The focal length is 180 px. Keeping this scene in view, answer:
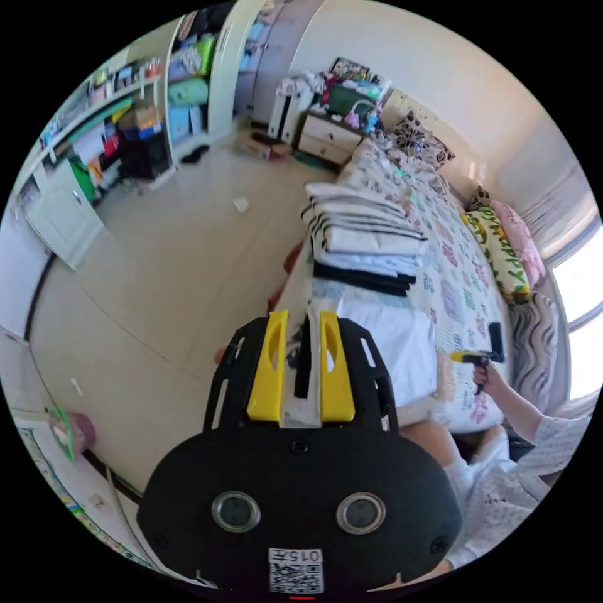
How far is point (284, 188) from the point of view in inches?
42.20

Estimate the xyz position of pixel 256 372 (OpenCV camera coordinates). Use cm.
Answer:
(-2.2, 3.0, 7.7)

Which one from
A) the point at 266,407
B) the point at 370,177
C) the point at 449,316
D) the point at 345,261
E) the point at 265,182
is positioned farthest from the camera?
the point at 265,182

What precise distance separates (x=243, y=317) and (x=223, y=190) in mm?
883

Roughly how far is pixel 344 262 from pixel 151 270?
95.3 centimetres

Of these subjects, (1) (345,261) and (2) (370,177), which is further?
(2) (370,177)

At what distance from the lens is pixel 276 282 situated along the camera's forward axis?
839mm

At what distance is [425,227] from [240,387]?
86.1 centimetres

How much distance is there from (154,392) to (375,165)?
1.58 meters

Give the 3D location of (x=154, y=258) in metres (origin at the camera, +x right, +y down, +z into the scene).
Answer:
(-0.803, -0.265, 0.716)

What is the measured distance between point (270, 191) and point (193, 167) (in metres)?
0.74

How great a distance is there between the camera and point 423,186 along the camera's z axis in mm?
869

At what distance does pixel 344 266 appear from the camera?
0.33m

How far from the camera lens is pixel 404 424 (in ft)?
1.04

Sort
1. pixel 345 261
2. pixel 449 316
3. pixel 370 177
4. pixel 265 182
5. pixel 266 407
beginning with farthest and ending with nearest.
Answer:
pixel 265 182 → pixel 370 177 → pixel 449 316 → pixel 345 261 → pixel 266 407

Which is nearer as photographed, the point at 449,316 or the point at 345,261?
the point at 345,261

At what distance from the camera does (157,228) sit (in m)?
0.76

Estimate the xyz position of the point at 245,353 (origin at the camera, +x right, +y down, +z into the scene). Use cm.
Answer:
(-3.0, 2.3, 8.5)

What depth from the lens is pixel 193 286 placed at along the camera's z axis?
73.8cm

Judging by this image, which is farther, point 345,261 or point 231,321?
point 231,321

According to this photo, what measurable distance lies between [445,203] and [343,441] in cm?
155.5

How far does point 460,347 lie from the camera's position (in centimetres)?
43.1

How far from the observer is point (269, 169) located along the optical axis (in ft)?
3.65
